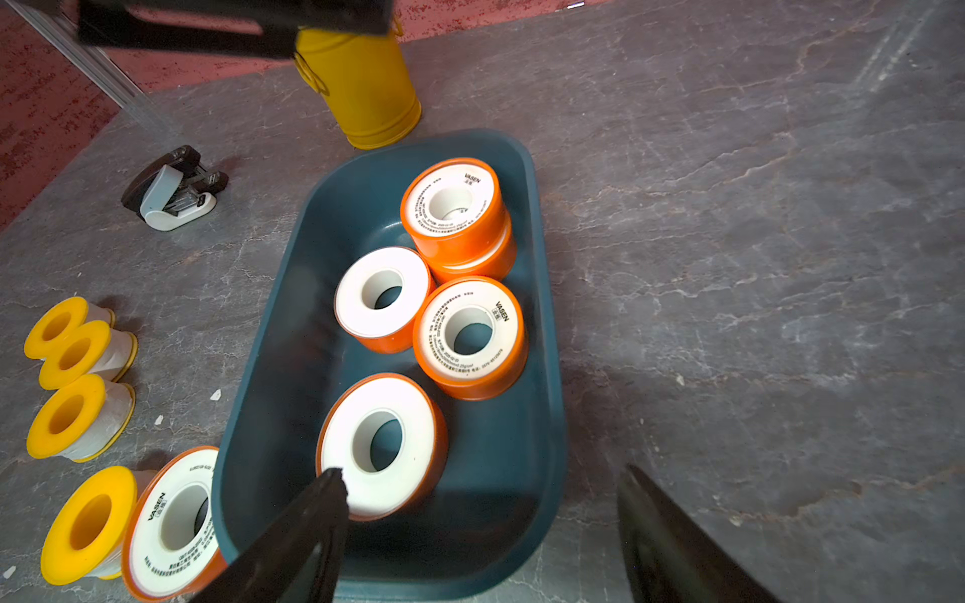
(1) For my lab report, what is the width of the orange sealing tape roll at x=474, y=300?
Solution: 7 cm
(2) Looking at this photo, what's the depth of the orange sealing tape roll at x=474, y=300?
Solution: 22 cm
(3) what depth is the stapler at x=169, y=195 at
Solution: 36 cm
